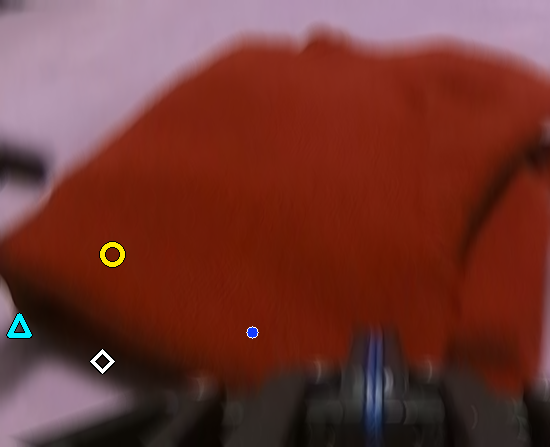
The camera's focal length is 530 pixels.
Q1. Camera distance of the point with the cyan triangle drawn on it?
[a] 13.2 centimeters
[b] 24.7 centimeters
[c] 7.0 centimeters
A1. [b]

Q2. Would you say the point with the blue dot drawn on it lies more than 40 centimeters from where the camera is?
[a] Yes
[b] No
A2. [b]

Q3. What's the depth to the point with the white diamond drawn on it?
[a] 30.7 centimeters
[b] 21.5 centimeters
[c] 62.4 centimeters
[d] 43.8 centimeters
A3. [b]

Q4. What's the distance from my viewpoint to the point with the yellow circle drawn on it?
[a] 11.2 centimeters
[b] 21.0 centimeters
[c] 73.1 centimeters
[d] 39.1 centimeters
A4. [b]

